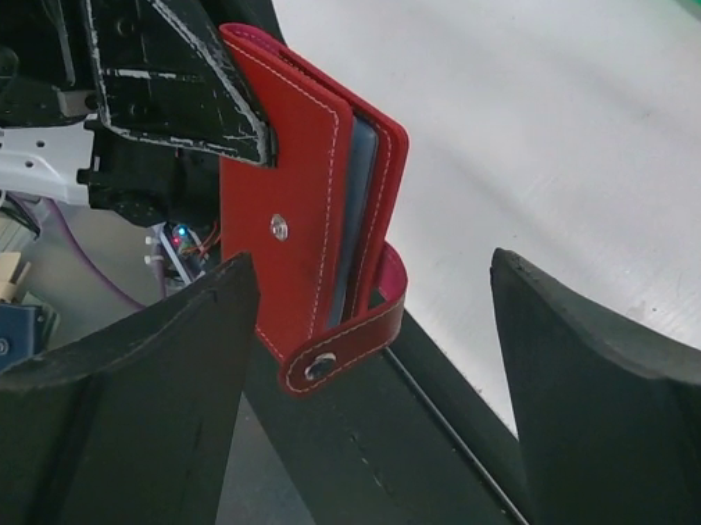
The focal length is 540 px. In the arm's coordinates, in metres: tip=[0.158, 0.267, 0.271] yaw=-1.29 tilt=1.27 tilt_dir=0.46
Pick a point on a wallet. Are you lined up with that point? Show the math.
Wallet: pixel (310, 215)
Going straight down, the gripper lands at: (578, 337)
Gap right in the picture ≈ -0.019 m
Gap up in the picture ≈ 0.016 m
Picture right, in the arm's axes = (cos(yaw), sin(yaw)) = (cos(-1.29), sin(-1.29)) = (0.277, -0.961)
Picture up, in the arm's axes = (-sin(yaw), cos(yaw)) = (0.961, 0.277)
Move = gap right × picture right + gap up × picture up = -0.019 × (0.277, -0.961) + 0.016 × (0.961, 0.277) = (0.010, 0.023) m
Target = tip + move = (0.158, 0.267) + (0.010, 0.023) = (0.168, 0.290) m
Length of the move = √(0.010² + 0.023²) = 0.025 m
Lined up (within 0.02 m)? 0.025 ≥ 0.02, so no
